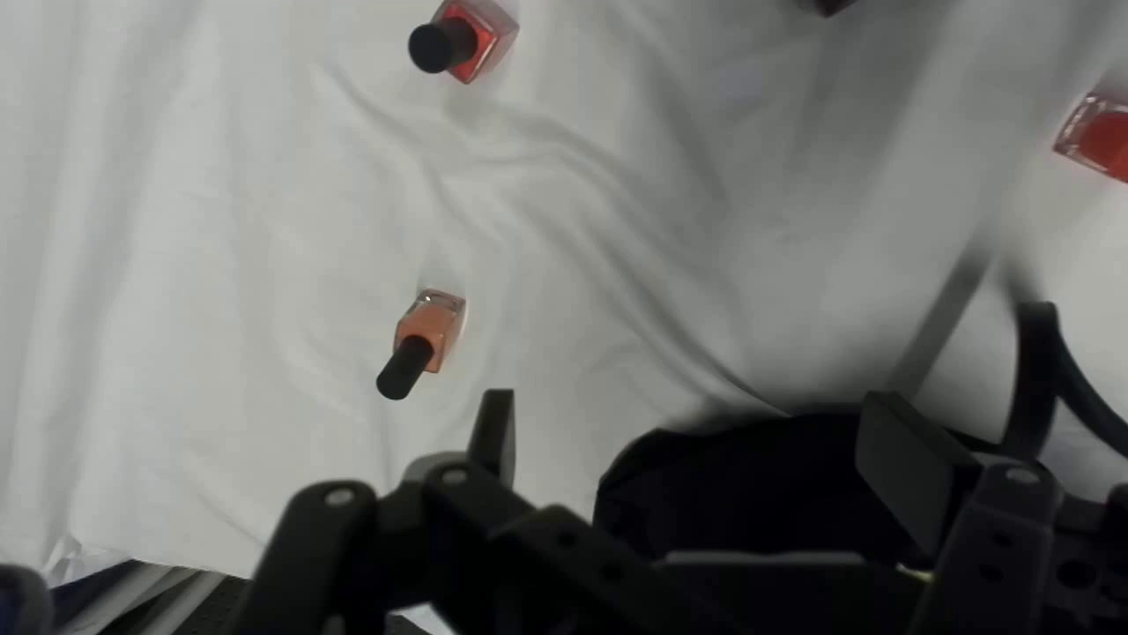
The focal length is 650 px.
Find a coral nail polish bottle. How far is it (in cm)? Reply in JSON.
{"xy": [428, 327], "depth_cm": 33.7}
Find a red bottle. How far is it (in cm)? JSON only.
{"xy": [1094, 133], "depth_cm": 27.8}
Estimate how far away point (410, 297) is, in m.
0.375
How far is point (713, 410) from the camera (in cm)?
38.1
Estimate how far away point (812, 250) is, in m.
0.332
